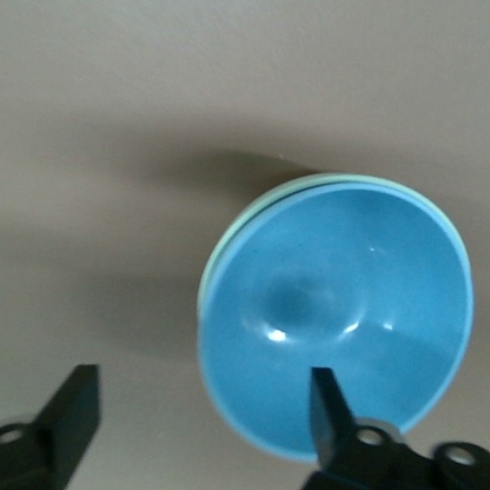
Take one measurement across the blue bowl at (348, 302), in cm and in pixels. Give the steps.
Actual size ≈ 13.4 cm
Edge pixels: (198, 318), (472, 318)
Size in pixels = 472 - 198 = 274 px
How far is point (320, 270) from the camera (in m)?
0.261
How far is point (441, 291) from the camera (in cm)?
23.4
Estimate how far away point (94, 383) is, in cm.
16.8
